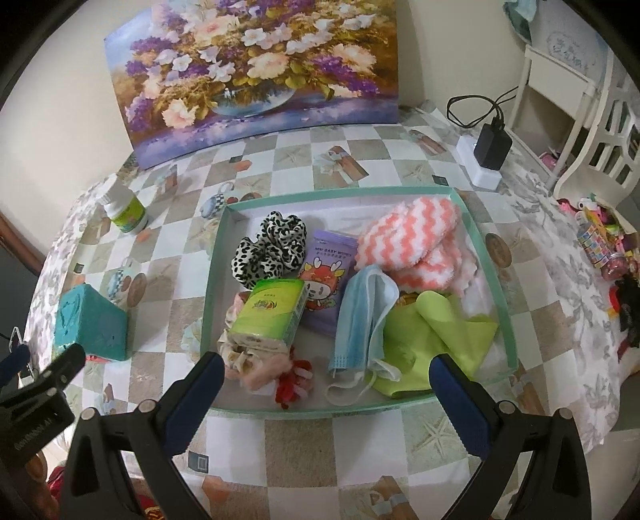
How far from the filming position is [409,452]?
0.172 m

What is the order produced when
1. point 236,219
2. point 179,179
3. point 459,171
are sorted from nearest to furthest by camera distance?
point 236,219 → point 459,171 → point 179,179

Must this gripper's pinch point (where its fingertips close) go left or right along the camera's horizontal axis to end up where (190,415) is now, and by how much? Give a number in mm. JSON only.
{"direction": "left", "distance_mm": 50}

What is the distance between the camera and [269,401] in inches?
8.04

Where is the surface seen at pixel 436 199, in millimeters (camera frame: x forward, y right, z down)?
(191, 98, -72)

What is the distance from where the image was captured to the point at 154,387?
21.4 cm

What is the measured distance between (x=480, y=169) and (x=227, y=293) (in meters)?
0.403

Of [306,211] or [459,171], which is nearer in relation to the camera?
[306,211]

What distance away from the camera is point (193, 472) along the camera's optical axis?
16.4 cm

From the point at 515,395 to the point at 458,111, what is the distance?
2.033ft

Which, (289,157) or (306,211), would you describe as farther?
(289,157)

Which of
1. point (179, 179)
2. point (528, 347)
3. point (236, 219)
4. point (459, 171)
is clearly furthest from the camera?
point (179, 179)

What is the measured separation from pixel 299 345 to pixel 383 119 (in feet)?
1.489

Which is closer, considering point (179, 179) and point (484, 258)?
point (484, 258)

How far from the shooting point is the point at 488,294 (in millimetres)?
227

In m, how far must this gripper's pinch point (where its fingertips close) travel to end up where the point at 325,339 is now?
0.101

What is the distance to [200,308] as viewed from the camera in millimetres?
257

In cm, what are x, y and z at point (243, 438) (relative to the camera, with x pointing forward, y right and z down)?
(18.7, -7.5, 14.6)

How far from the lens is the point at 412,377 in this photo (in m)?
0.191

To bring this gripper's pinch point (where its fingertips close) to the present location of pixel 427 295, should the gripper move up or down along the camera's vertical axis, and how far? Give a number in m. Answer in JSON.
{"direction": "up", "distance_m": 0.025}

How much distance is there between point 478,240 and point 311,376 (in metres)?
0.232

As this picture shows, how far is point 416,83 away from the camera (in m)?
0.403

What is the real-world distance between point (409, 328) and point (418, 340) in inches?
0.53

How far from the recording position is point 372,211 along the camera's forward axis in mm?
295

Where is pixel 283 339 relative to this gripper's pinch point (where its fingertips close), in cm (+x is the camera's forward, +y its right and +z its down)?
(4.6, -3.1, 0.6)

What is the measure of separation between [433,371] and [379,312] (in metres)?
0.087

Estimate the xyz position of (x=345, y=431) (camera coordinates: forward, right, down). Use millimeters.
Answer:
(188, 19, 132)
